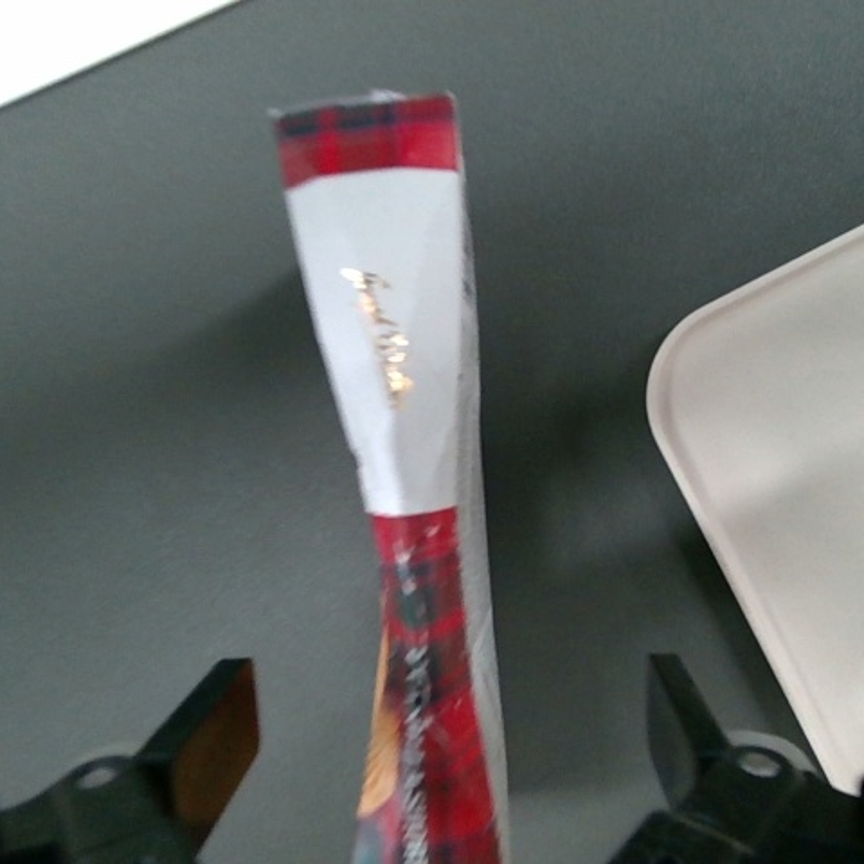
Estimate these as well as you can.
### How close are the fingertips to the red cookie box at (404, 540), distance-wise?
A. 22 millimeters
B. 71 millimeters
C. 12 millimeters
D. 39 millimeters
D

